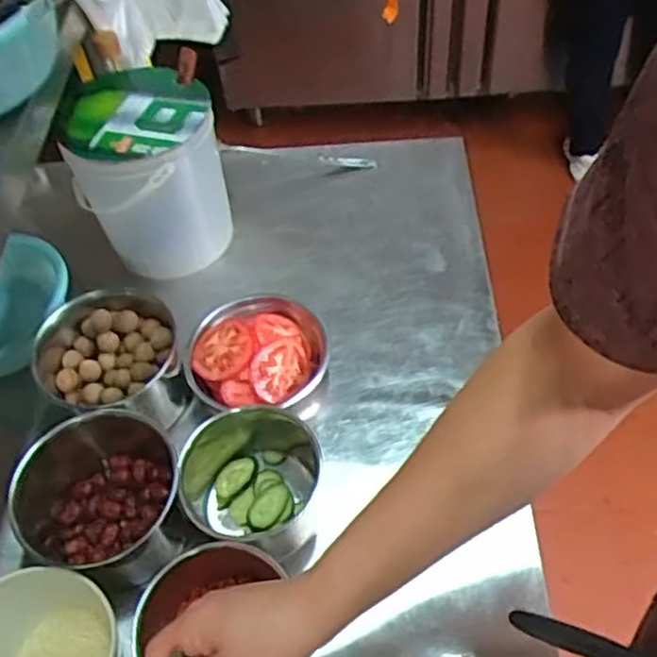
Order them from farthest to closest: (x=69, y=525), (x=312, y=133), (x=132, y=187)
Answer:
(x=312, y=133) → (x=132, y=187) → (x=69, y=525)

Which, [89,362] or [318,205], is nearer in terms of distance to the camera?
[89,362]

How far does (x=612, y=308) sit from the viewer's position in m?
0.329

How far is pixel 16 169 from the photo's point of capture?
0.781m

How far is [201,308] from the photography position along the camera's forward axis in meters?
0.885

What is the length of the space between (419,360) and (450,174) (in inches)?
11.98

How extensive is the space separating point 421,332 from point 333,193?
265mm

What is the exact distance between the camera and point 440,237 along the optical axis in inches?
36.85

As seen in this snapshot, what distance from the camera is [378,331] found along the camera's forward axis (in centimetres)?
84.7

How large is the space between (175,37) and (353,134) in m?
1.254

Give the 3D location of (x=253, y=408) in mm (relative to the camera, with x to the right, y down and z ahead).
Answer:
(-74, 79, 692)

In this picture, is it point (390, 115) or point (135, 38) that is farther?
point (390, 115)

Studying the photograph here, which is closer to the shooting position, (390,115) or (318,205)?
(318,205)

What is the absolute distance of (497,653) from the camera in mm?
636

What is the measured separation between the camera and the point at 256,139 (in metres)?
2.011

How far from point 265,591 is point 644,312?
1.066ft

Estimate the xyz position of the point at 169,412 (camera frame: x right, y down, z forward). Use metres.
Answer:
(-0.182, 0.097, 0.800)

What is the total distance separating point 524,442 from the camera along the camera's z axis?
45.6 centimetres

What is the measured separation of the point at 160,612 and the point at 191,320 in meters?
0.363

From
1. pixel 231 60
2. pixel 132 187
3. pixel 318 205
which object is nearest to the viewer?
pixel 132 187

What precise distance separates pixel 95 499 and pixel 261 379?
0.689ft

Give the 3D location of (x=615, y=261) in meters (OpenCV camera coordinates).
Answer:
(0.129, -0.030, 0.313)

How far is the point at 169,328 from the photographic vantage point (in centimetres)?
76.9
